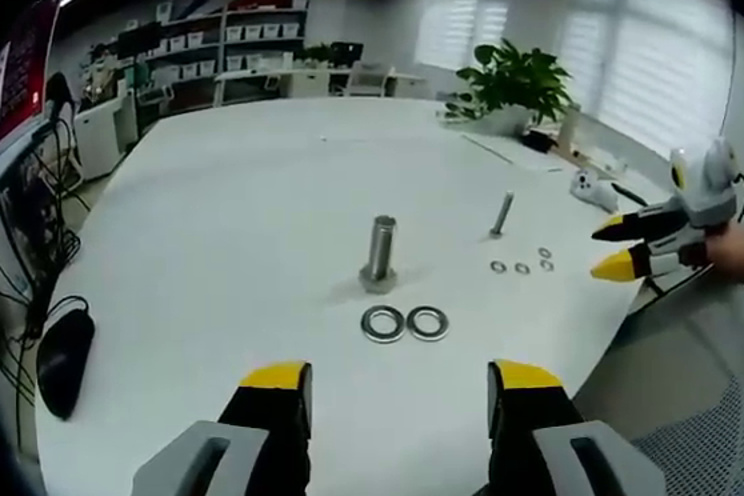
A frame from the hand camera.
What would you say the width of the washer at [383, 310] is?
3.6 centimeters
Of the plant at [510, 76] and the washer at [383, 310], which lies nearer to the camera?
The washer
